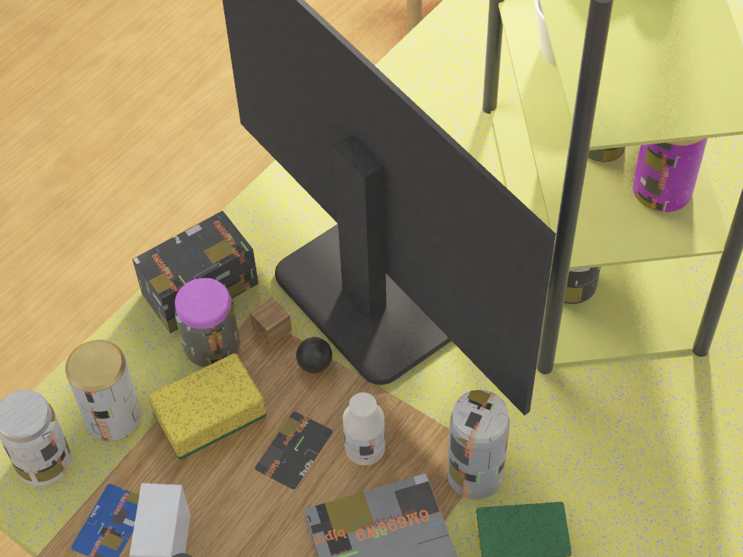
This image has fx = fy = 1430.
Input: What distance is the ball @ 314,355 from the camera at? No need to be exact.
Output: From the lens, the ball @ 314,355 is about 1.7 metres away.
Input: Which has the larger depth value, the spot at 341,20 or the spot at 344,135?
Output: In terms of distance to the camera, between the spot at 341,20 and the spot at 344,135 the larger belongs to the spot at 341,20.
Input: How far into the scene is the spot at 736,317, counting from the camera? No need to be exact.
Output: The spot at 736,317 has a depth from the camera of 1.7 metres.
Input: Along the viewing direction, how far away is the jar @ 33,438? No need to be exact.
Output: The jar @ 33,438 lies at roughly 1.5 metres from the camera.
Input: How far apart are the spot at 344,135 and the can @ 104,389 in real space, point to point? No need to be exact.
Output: Straight-line distance, the spot at 344,135 to the can @ 104,389: 0.4 metres.
